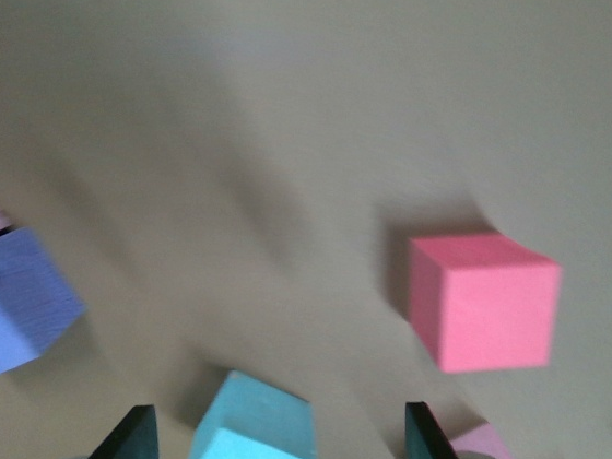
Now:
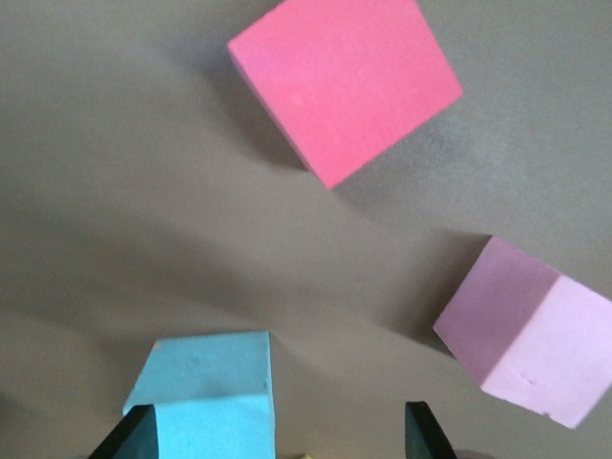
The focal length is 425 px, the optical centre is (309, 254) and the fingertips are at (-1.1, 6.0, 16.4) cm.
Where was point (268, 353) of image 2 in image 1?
[311, 425]
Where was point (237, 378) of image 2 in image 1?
[290, 437]
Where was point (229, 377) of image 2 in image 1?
[284, 433]
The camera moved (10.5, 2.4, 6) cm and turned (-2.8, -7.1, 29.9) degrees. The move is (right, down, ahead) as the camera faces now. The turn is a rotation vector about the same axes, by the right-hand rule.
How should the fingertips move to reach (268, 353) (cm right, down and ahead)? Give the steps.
In image 1: (311, 425)
Lens distortion: small
With the camera's turn undone = (311, 425) rotated by (2.8, 7.1, -29.9) degrees = (442, 368)
Parallax in x = 442 - 268 = 174 px
Pixels from centre = 442 - 309 = 133 px
Depth = (focal length × move right - pixels from centre × move ahead) / parallax = (425 × 10.5 - 133 × 6) / 174 = (4462.5 - 798) / 174 = 3664.5 / 174 = 21.1 cm
Right of the camera = (x - centre x) × depth / focal length = (268 - 309) × 21.1 / 425 = -2.0 cm
Down from the camera = (y - centre y) × depth / focal length = (353 - 254) × 21.1 / 425 = 4.9 cm
Offset = (right, down, depth) - fingertips = (-2.0, 4.9, 21.1) - (-1.1, 6.0, 16.4) = (-0.9, -1.1, 4.7) cm
Would the fingertips close on that exact spot? no
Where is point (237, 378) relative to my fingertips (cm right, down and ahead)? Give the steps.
In image 1: (290, 437)
Lens distortion: small
With the camera's turn undone = (290, 437) rotated by (2.8, 7.1, -29.9) degrees = (429, 388)
Parallax in x = 429 - 237 = 192 px
Pixels from centre = 429 - 309 = 120 px
Depth = (focal length × move right - pixels from centre × move ahead) / parallax = (425 × 10.5 - 120 × 6) / 192 = (4462.5 - 720) / 192 = 3742.5 / 192 = 19.5 cm
Right of the camera = (x - centre x) × depth / focal length = (237 - 309) × 19.5 / 425 = -3.3 cm
Down from the camera = (y - centre y) × depth / focal length = (378 - 254) × 19.5 / 425 = 5.7 cm
Offset = (right, down, depth) - fingertips = (-3.3, 5.7, 19.5) - (-1.1, 6.0, 16.4) = (-2.2, -0.3, 3.1) cm
Would the fingertips close on that exact spot? no
